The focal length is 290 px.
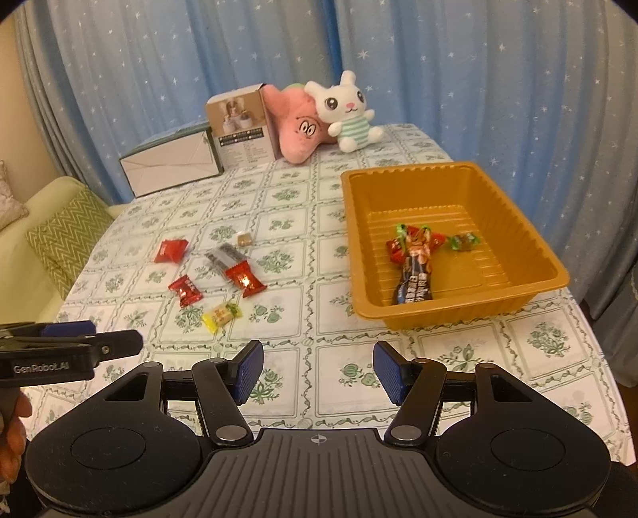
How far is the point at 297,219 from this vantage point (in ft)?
1.514

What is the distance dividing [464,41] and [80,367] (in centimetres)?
98.8

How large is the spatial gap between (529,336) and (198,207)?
59.0 centimetres

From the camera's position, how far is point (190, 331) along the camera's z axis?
0.333 metres

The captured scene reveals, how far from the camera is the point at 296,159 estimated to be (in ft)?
1.975

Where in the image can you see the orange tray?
(514, 302)

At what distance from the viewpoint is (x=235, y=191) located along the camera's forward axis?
22.81 inches

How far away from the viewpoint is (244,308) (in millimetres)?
348

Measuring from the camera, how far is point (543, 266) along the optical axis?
0.242m

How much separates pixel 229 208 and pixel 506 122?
31.93 inches

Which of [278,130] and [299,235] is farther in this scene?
[278,130]

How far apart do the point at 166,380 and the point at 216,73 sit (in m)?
1.072

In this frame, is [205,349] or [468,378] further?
[205,349]

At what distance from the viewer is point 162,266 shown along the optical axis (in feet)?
1.450

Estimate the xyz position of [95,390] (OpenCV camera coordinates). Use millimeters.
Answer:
(-285, 147, 284)

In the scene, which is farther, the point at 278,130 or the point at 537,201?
the point at 537,201

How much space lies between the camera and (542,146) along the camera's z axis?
695 mm

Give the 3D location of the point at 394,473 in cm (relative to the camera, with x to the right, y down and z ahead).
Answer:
(1.4, 3.6, 4.5)
